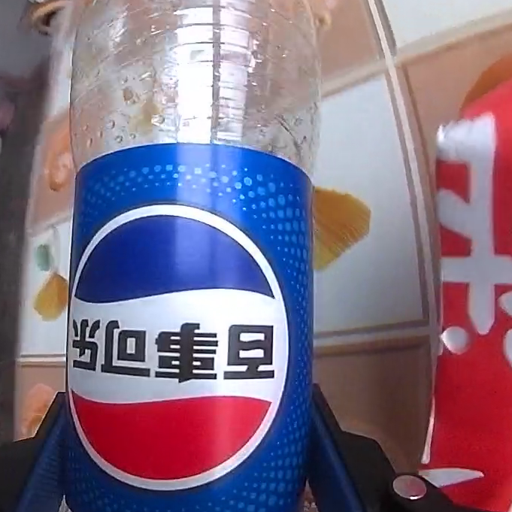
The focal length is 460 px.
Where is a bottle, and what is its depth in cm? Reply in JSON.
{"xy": [195, 56], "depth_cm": 9.7}
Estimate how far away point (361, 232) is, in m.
0.16
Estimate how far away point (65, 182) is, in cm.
33.3
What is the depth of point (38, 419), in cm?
31.1
